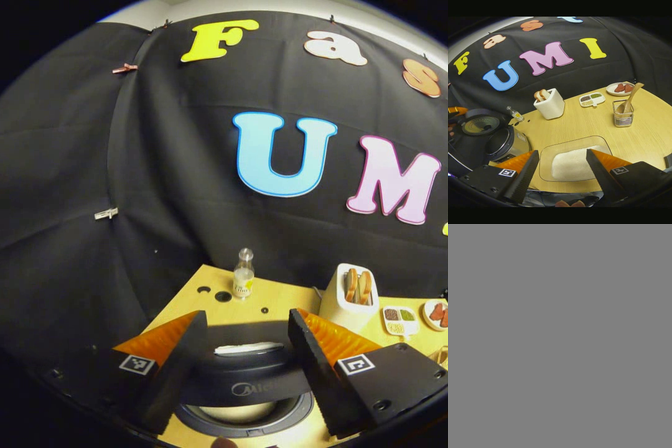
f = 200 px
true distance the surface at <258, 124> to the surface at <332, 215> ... 16.5 in
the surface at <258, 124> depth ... 22.2 in
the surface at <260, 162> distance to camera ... 24.1 in
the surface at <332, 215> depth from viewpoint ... 23.6 in
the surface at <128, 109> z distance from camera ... 25.1 in
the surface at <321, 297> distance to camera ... 23.6 in
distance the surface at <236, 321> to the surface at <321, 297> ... 12.6 in
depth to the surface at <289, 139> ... 21.8 in
